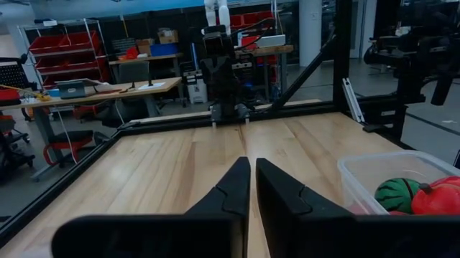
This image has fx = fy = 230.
From the fingertips, the distance to the red fruit at pixel <436, 199> comes to 23.6cm.
